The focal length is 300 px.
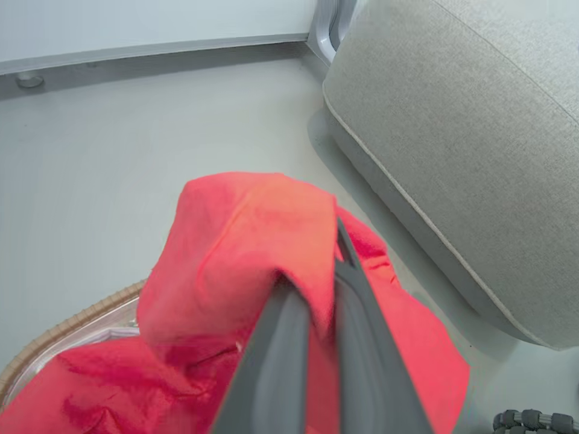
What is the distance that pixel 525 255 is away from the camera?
0.34m

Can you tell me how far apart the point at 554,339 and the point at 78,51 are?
821 mm

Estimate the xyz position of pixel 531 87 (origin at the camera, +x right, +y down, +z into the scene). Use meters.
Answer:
(0.267, -0.144, 0.293)

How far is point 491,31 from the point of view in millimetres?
314

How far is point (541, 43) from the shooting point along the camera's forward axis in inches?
11.98

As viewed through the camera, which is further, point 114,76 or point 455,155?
point 114,76

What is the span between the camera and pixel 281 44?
77.1cm

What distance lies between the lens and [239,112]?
61.1cm

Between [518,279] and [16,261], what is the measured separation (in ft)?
2.11

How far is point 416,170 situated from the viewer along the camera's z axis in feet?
1.36

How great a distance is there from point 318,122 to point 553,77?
0.44 metres

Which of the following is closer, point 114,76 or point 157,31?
point 157,31

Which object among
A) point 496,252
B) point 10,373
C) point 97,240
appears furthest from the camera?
point 97,240

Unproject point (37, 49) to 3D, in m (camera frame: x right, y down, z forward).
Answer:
(-0.377, -0.252, 0.442)

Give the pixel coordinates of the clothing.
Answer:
[228,252]

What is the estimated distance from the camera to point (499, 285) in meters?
0.38

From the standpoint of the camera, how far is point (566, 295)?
1.048 feet

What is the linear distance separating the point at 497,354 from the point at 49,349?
618 mm
